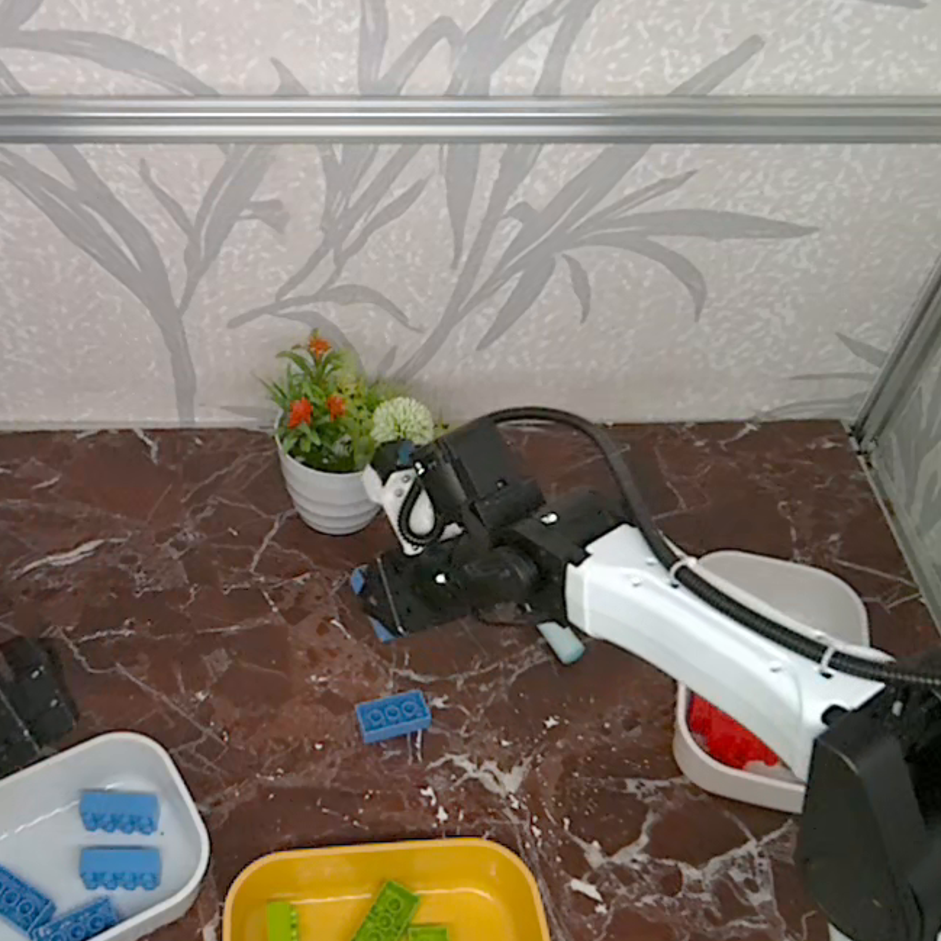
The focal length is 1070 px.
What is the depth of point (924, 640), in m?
1.078
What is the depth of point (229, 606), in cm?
108.4
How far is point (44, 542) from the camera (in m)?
1.130
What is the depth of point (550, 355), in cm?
120.6
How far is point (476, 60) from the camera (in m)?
0.942
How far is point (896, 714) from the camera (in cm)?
54.3
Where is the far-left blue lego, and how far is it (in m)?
(52, 928), 0.857 m
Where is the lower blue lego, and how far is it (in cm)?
(106, 863), 91.6 cm
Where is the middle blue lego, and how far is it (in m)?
(105, 809), 0.907 m
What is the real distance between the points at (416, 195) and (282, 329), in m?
0.210
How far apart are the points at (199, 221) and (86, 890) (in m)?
0.639
